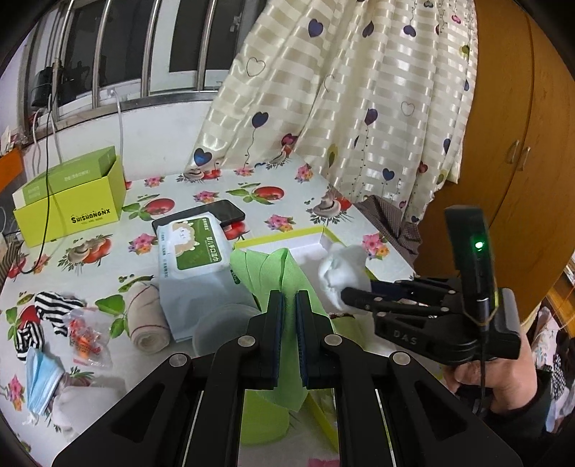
<question>Does the phone @ (230,212) sit beyond the 81 centimeters mark from the camera? True or false?</question>
<answer>false</answer>
<question>Estimate the camera's range to the green cloth @ (284,273).</question>
<answer>approximately 12.8 centimeters</answer>
<question>depth from camera for the wet-wipe pack @ (194,252)</question>
<answer>approximately 21.9 centimeters</answer>
